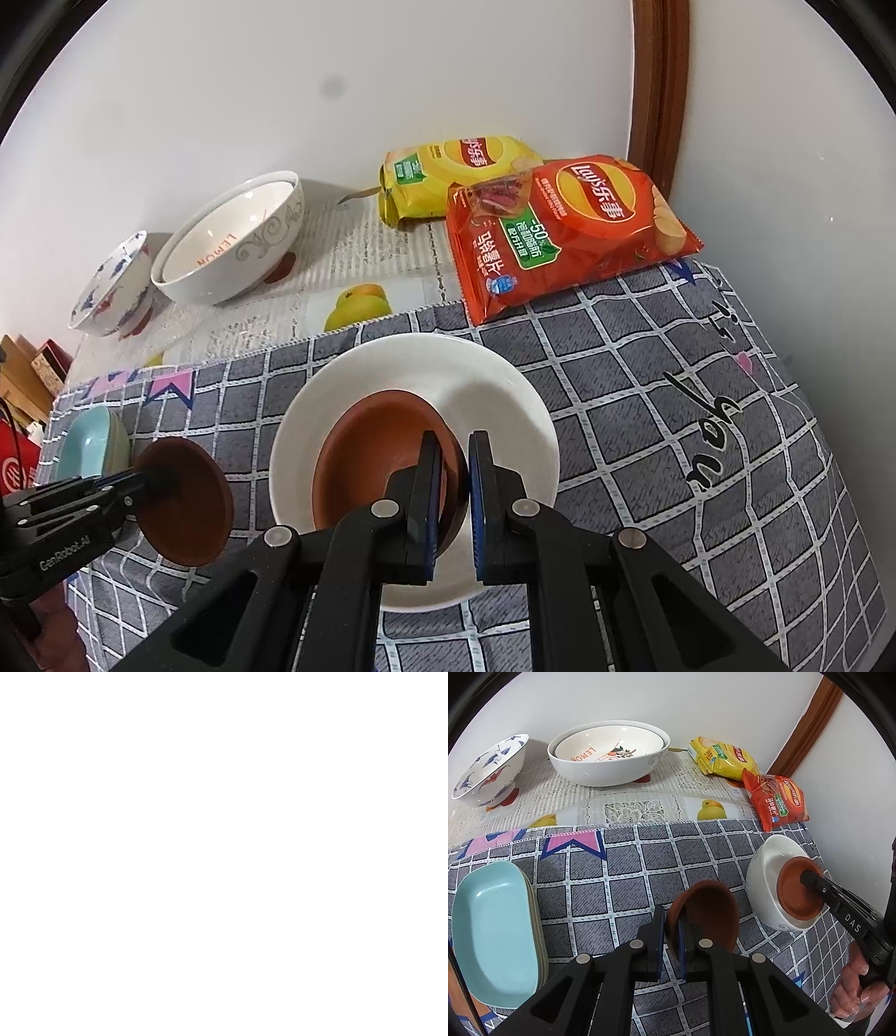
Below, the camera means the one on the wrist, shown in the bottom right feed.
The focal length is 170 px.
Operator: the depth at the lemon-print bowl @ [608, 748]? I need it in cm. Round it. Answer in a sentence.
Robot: The z-distance from the camera to the lemon-print bowl @ [608, 748] is 26 centimeters.
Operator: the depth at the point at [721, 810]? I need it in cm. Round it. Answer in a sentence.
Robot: The z-distance from the camera to the point at [721, 810] is 25 centimeters.
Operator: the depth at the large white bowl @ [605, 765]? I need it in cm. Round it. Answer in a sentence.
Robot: The z-distance from the camera to the large white bowl @ [605, 765] is 16 centimeters.
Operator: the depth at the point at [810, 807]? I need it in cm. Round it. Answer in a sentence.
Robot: The z-distance from the camera to the point at [810, 807] is 39 centimeters.
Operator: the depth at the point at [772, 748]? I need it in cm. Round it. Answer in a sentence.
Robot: The z-distance from the camera to the point at [772, 748] is 38 centimeters.
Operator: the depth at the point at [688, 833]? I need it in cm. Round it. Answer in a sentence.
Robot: The z-distance from the camera to the point at [688, 833] is 22 centimeters.
